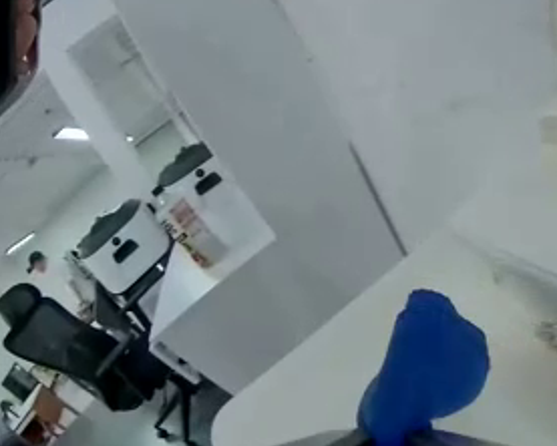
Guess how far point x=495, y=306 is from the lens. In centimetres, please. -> 20.1
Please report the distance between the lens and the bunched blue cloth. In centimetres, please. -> 9.1
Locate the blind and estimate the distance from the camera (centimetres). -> Not in frame
